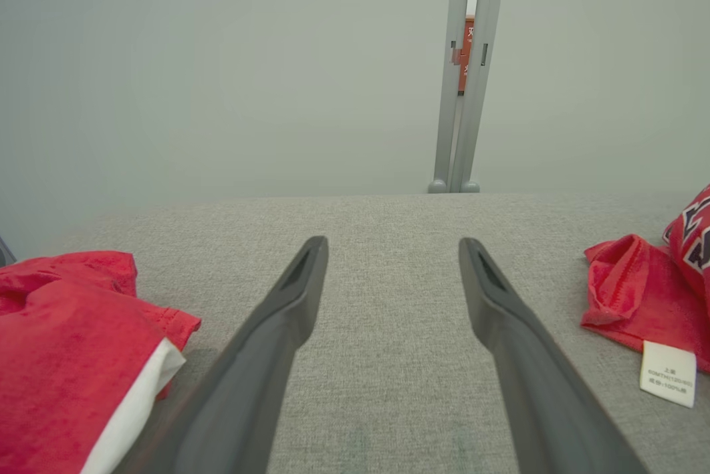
(1) Please check if the white care label's width goes beyond 0.015 meters. (Y/N)
Solution: Y.
(2) Say the depth of the white care label.
Solution: Its depth is about 0.175 meters.
